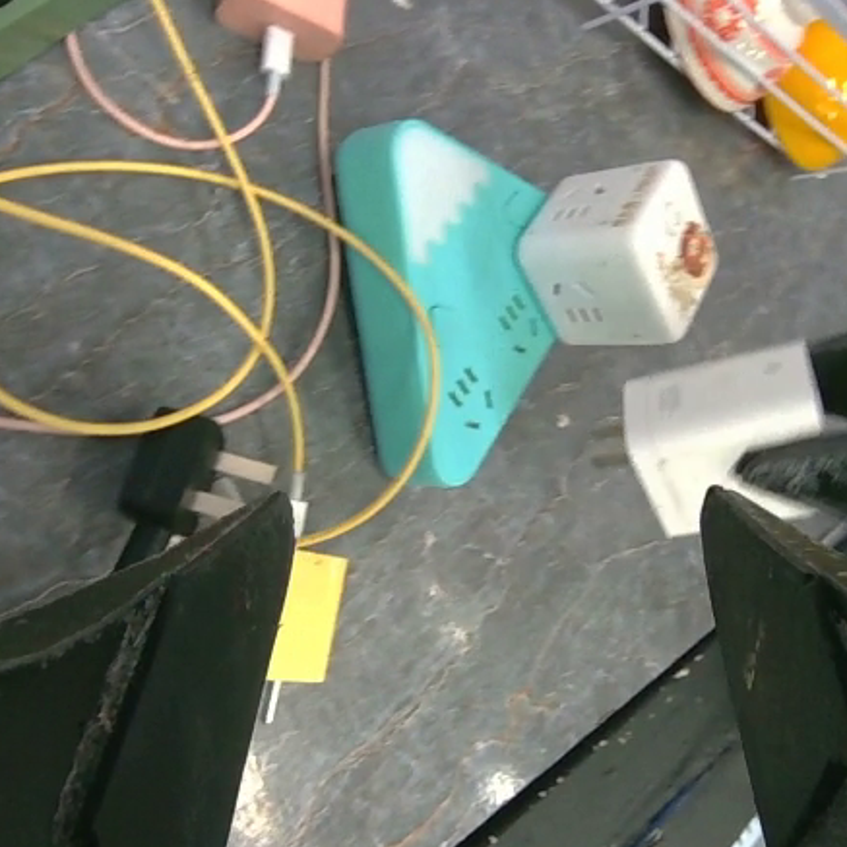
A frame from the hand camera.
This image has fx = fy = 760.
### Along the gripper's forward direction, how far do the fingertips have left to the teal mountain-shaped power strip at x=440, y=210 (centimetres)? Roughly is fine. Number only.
15

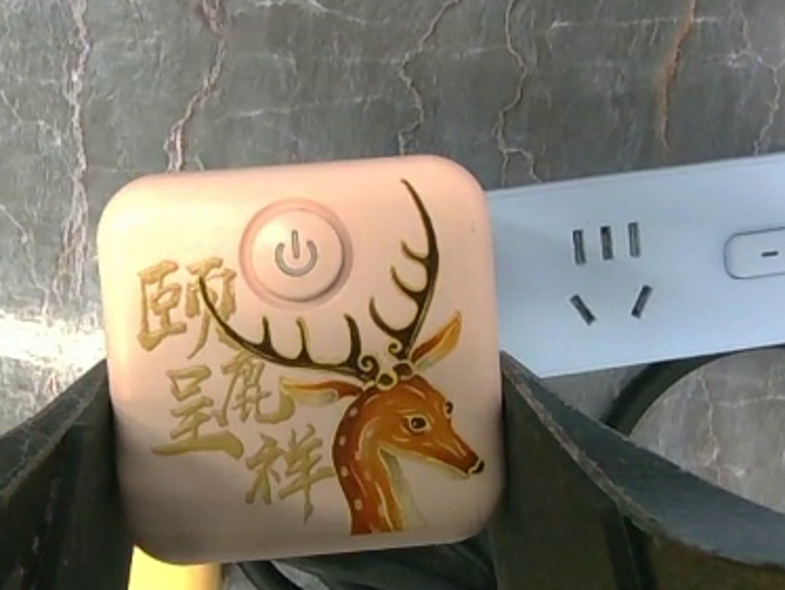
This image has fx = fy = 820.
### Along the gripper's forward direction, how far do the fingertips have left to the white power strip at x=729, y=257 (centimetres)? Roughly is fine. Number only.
4

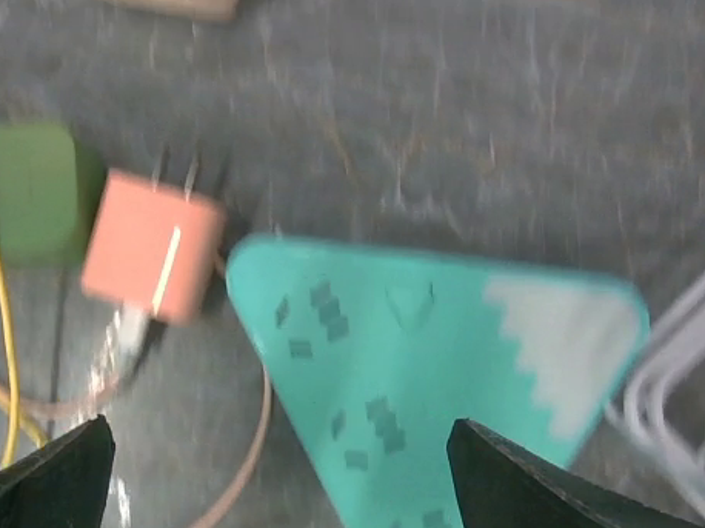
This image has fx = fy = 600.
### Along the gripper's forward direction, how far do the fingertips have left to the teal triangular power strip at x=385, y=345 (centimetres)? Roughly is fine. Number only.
5

